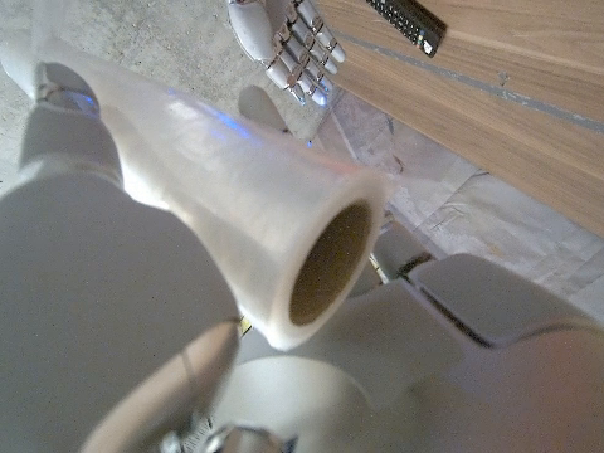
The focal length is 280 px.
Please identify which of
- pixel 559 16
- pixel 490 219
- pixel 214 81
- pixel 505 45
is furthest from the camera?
pixel 214 81

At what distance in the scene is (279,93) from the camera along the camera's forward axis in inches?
36.39

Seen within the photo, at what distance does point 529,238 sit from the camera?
0.558 metres

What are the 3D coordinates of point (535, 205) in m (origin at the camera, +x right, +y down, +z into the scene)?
(0.445, -0.036, 0.572)

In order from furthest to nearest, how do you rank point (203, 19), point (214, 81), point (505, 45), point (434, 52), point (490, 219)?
1. point (214, 81)
2. point (203, 19)
3. point (490, 219)
4. point (434, 52)
5. point (505, 45)

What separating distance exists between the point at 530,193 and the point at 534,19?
14.34 inches

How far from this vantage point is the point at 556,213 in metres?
0.551

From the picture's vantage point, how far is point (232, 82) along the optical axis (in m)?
0.823

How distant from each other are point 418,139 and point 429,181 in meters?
0.120

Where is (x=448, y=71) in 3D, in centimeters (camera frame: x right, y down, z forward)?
(22.5, -22.1, 45.7)

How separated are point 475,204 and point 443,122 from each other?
6.80 inches

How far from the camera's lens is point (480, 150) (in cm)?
57.9

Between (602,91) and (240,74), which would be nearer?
(602,91)

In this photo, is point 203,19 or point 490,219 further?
point 203,19

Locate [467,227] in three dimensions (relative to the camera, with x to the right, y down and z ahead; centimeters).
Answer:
(34.6, 0.2, 61.7)

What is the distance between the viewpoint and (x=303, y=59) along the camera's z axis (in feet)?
1.293

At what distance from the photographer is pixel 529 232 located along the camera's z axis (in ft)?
1.843

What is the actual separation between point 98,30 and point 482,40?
0.735 meters

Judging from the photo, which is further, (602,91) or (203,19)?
(203,19)

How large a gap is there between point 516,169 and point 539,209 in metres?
0.095

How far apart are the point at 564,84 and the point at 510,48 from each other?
6.7 cm

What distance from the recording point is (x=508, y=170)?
561 mm

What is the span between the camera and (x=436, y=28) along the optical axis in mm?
383
